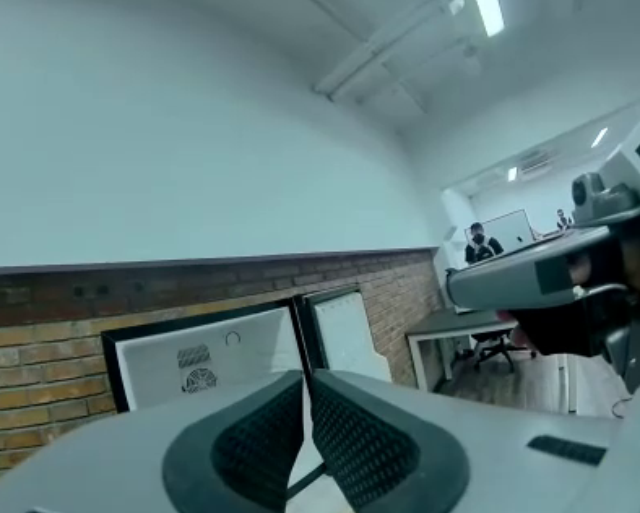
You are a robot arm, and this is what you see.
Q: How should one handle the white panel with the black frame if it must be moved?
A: Hold it by its frame
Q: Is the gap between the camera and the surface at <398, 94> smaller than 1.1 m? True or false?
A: false
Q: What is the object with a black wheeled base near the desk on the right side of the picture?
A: An office chair
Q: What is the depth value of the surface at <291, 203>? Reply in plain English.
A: I'd estimate 1.2 m.
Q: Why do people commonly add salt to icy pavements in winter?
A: Salt lowers the freezing point of water, which helps the ice to melt.
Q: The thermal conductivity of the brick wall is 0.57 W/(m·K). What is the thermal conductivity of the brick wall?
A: The thermal conductivity of the brick wall is 0.57 W/(m·K).
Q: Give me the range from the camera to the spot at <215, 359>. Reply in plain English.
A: Roughly 0.6 m.
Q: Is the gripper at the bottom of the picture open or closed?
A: Nearly closed
